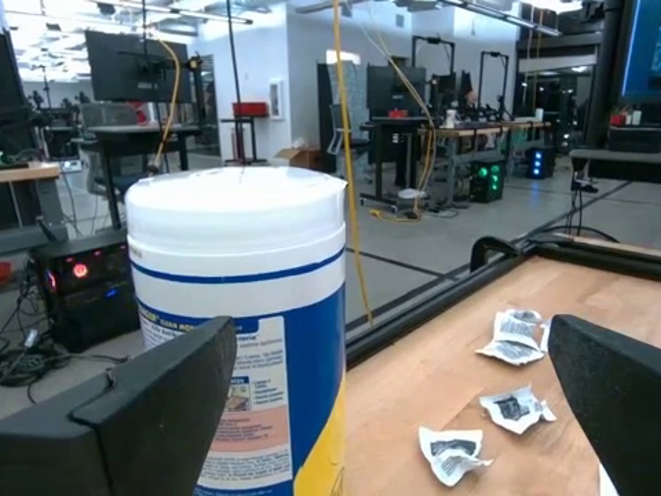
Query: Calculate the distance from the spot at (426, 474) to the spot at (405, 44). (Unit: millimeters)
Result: Just about 5806 mm.
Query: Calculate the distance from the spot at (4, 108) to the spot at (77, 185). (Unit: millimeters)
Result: Just about 995 mm.
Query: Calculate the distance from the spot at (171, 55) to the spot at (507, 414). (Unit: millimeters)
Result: Just about 2558 mm.
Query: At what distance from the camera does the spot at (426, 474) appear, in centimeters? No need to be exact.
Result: Roughly 31 cm.
